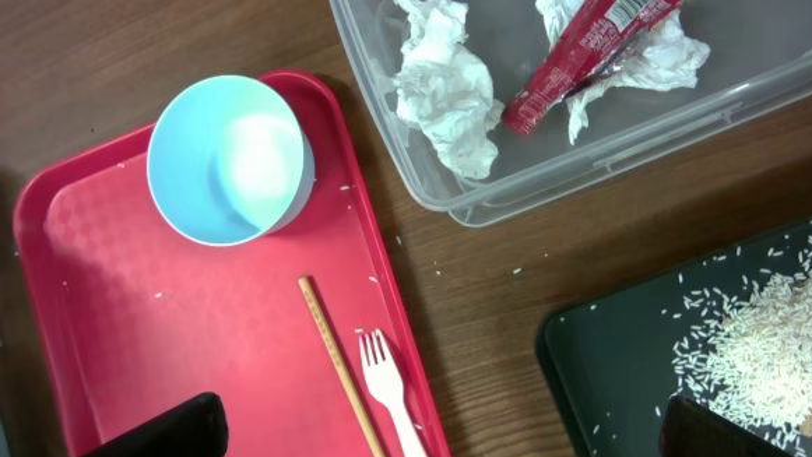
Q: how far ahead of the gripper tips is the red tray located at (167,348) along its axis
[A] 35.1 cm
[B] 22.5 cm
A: B
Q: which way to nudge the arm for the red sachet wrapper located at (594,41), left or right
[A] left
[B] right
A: B
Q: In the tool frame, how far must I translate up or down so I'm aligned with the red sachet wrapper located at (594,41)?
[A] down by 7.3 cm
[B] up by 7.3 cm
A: B
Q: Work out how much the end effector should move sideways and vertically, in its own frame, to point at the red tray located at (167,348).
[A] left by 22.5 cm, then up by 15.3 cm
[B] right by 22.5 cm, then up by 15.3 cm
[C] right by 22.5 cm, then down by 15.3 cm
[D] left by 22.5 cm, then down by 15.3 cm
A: D
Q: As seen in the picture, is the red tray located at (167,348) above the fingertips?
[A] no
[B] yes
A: B
